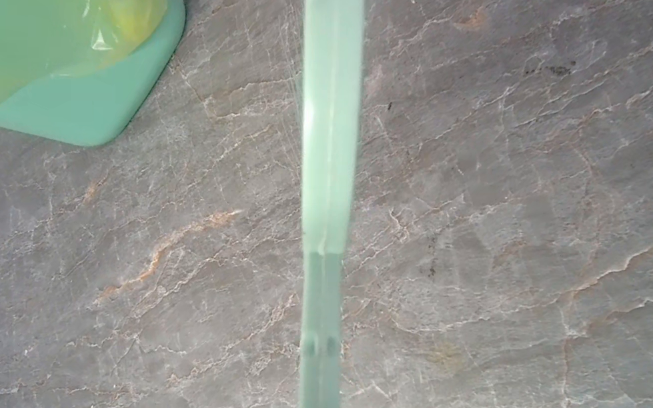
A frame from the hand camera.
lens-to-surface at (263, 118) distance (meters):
0.374
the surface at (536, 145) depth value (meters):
0.286
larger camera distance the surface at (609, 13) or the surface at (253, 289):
surface at (253, 289)
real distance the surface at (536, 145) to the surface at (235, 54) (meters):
0.255
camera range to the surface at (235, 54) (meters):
0.395
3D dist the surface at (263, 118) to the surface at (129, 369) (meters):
0.242
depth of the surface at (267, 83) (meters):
0.376
